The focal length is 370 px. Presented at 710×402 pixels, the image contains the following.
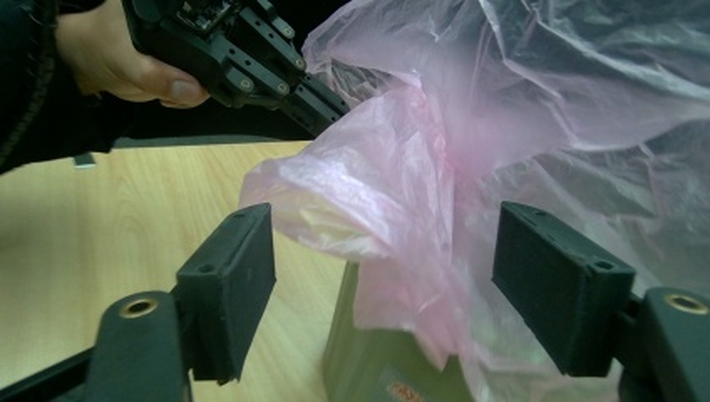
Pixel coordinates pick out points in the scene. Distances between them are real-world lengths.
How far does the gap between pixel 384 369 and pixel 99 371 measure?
195 millimetres

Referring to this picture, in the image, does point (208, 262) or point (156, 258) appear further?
point (156, 258)

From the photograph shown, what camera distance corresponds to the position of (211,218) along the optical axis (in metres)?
0.439

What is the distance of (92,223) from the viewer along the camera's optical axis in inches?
15.24

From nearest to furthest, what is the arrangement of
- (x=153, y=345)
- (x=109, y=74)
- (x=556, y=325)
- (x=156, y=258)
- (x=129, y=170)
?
(x=153, y=345)
(x=556, y=325)
(x=109, y=74)
(x=156, y=258)
(x=129, y=170)

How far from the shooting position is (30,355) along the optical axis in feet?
0.901

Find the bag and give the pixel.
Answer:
(436, 168)

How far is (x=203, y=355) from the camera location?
0.068 meters

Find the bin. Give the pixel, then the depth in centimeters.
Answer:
(369,369), 23.6 centimeters

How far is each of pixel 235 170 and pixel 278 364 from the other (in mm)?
301

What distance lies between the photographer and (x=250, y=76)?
21.1 centimetres

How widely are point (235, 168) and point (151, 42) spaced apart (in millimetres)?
352

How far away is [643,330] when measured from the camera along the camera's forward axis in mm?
61

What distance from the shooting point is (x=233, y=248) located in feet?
0.246

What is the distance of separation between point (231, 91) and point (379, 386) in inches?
7.90

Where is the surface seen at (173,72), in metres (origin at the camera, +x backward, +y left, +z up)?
(-0.198, 0.099, 0.070)

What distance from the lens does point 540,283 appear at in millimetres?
80

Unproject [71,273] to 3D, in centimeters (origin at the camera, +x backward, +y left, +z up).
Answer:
(-33.5, 26.3, -6.7)

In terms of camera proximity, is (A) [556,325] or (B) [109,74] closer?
(A) [556,325]
